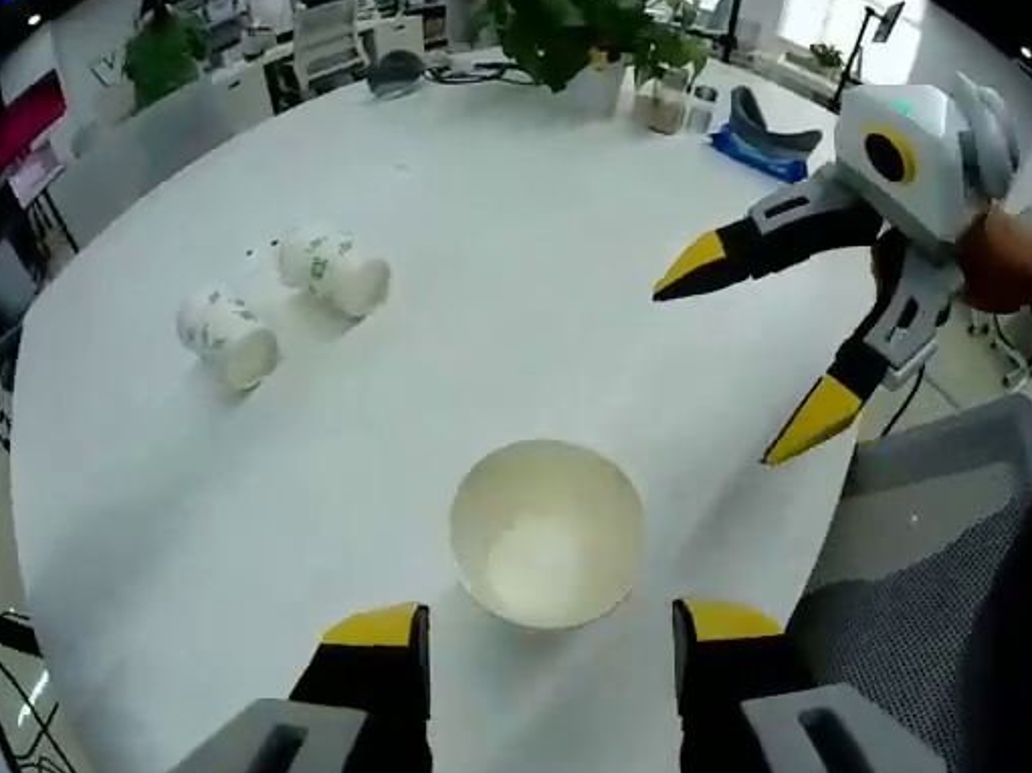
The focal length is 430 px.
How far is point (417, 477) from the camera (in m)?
0.269
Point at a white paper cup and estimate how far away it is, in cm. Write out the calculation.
Position in the image: (546, 517)
Endpoints: (451, 534), (643, 534)
Size in pixels = 643 - 451 = 192 px
True size ≈ 7.0 cm
Distance from the camera = focal length × true size / size in pixels = 430 × 7.0 / 192 = 15.7 cm
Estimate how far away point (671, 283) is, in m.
0.221
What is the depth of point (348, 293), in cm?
30.8
